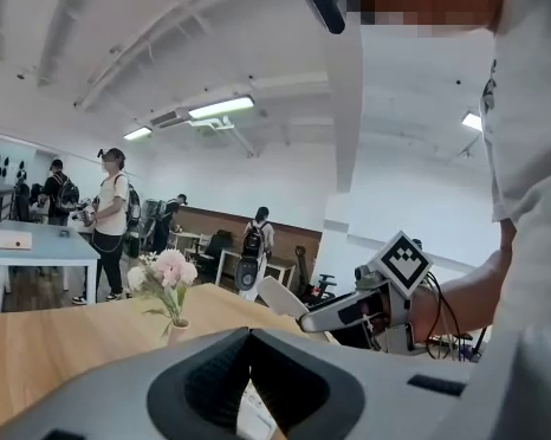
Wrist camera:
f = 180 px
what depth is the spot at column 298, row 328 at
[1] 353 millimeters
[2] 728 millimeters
[2] 728 millimeters
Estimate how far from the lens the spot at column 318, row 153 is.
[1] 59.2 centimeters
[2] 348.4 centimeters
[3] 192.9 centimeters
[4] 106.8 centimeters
[2] 348.4 centimeters
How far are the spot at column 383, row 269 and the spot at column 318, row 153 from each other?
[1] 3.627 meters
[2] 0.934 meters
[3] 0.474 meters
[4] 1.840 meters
[1] 3.627 meters
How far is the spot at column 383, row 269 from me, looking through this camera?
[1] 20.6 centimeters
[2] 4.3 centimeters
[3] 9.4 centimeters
[1] 20.6 centimeters
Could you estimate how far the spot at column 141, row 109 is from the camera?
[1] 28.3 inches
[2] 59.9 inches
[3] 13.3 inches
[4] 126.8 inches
[4] 126.8 inches
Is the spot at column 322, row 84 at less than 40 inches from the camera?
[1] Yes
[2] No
[2] No
